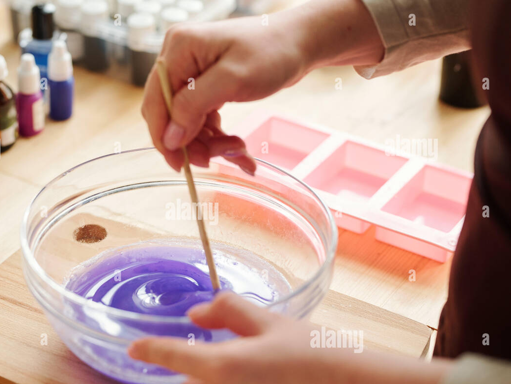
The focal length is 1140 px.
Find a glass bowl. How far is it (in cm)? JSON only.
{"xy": [168, 225], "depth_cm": 79.2}
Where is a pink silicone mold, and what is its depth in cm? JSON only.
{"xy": [368, 183], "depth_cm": 89.9}
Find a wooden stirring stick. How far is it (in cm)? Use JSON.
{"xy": [189, 178], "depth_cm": 67.8}
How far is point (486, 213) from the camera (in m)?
0.614
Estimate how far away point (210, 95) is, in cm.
66.8
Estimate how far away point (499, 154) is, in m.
0.607
